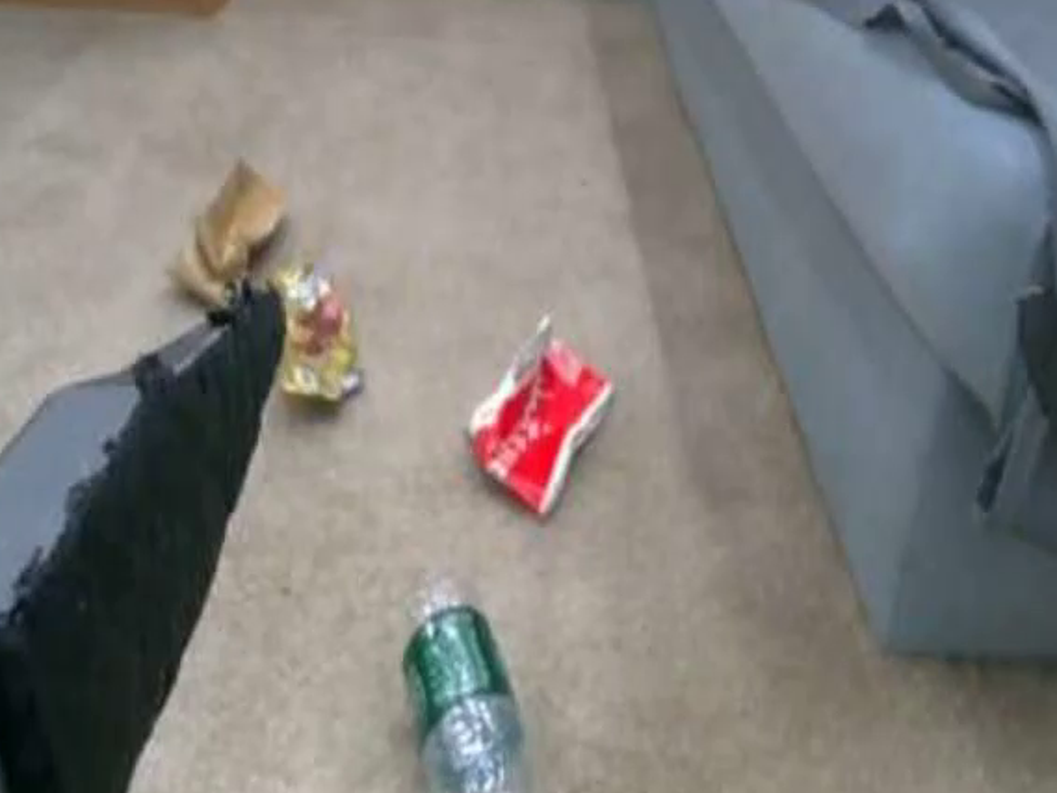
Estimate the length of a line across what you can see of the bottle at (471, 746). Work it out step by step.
Actual span ≈ 5.9 cm
Opposite edges: (422, 757), (524, 736)
Apparent span = √((524 − 422)² + (757 − 736)²) = 104 px
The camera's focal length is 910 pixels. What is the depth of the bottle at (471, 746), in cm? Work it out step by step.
Distance from the camera = focal length × actual span / apparent span = 910 × 5.9 / 104 = 51.6 cm
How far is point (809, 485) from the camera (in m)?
0.778
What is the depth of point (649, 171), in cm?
124.1
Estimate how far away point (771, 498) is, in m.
0.763
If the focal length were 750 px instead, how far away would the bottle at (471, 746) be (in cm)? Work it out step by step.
Distance from the camera = focal length × actual span / apparent span = 750 × 5.9 / 104 = 42.5 cm
